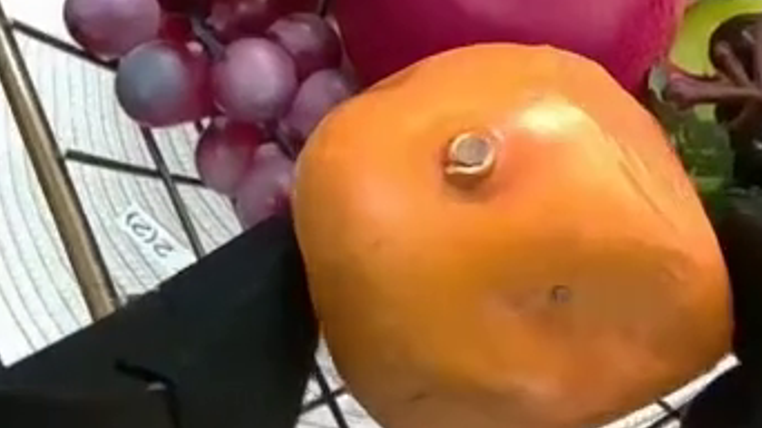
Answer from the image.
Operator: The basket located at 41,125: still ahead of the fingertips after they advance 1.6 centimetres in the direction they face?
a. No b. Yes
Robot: b. Yes
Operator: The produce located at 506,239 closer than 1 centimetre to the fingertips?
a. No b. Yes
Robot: a. No
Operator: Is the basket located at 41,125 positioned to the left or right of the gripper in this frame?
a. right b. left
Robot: b. left
